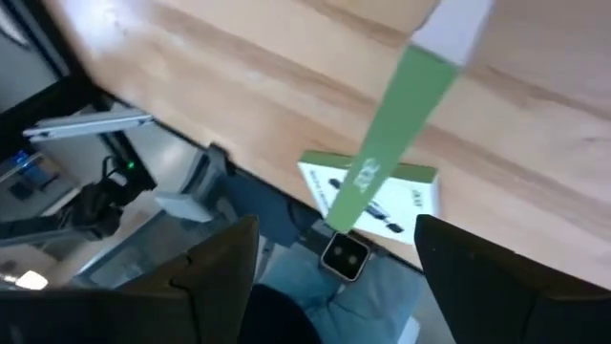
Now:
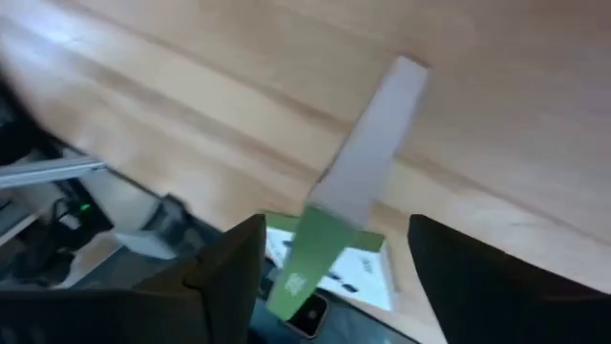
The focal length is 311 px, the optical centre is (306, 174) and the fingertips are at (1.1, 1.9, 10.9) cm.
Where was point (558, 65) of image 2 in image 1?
out of view
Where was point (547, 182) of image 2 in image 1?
out of view
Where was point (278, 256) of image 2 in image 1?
[323, 199]
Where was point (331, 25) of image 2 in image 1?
out of view
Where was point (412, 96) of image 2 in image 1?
out of view
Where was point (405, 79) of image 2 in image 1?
out of view
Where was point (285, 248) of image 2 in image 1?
[332, 190]
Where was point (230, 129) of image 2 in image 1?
[284, 61]
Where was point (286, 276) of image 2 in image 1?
[358, 167]
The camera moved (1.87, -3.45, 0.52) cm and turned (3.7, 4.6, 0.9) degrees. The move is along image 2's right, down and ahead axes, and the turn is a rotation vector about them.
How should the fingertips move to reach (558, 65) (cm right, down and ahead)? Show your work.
Same point in image 1: out of view, so can't triangulate
Estimated depth ≈ 10.3 cm
Right of the camera ≈ 8.5 cm
Down from the camera ≈ -3.7 cm
Offset = (right, down, depth) - fingertips = (8.5, -3.7, 10.3) - (1.1, 1.9, 10.9) = (7.4, -5.6, -0.6) cm
Between the fingers? no
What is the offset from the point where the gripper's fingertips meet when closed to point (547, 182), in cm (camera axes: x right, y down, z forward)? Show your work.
Same point in image 1: out of view, so can't triangulate
Estimated depth ≈ 13.3 cm
Right of the camera = (x - centre x) * depth / focal length = (547 - 306) * 13.3 / 311 = 10.3 cm
Down from the camera = (y - centre y) * depth / focal length = (182 - 174) * 13.3 / 311 = 0.3 cm
Offset = (right, down, depth) - fingertips = (10.3, 0.3, 13.3) - (1.1, 1.9, 10.9) = (9.2, -1.6, 2.4) cm
Between the fingers? no
